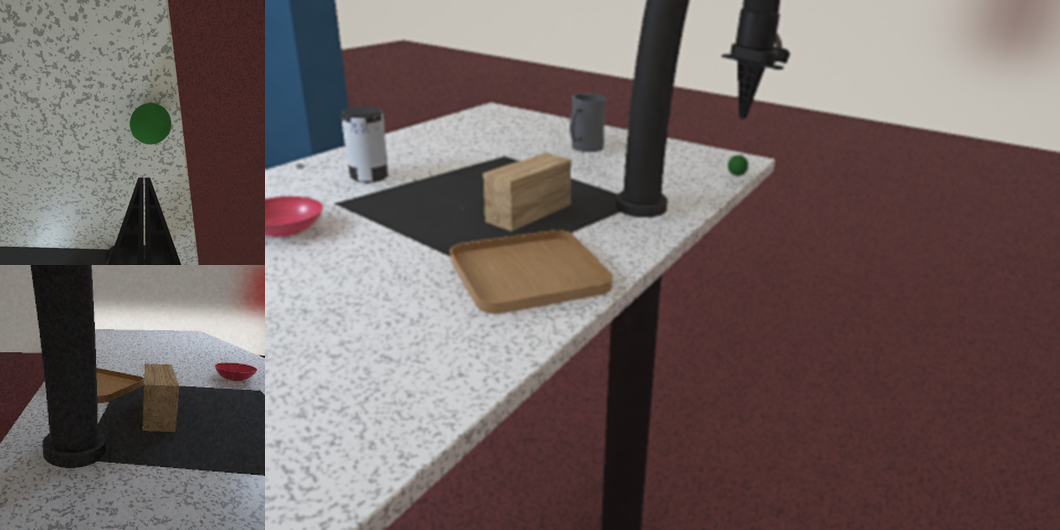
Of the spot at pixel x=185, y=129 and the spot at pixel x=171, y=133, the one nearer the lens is the spot at pixel x=171, y=133.
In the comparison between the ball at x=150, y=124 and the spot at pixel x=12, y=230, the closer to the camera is the ball at x=150, y=124.
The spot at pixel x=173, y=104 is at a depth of 228mm.
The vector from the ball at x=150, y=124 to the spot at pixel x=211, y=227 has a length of 1574mm.
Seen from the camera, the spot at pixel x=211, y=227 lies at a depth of 1497mm.
